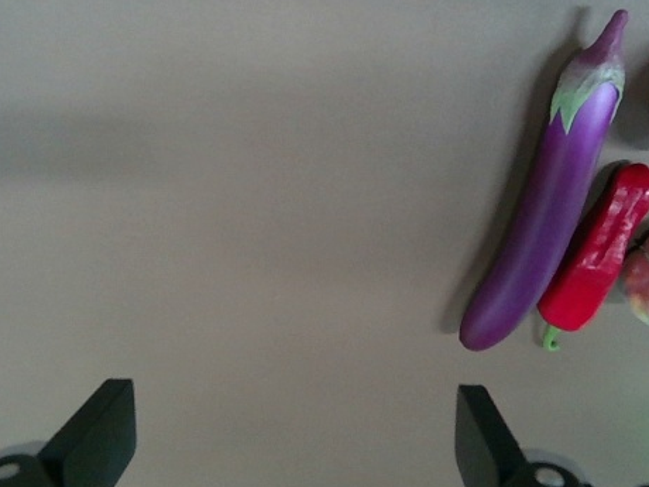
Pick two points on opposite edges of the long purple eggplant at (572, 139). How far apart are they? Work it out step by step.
True span ≈ 24.1 cm
Edges: (489, 347), (625, 11)
Span in pixels = √((625 - 489)² + (347 - 11)²) = 362 px
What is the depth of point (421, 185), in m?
0.364
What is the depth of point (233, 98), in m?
0.313
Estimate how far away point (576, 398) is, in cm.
51.2
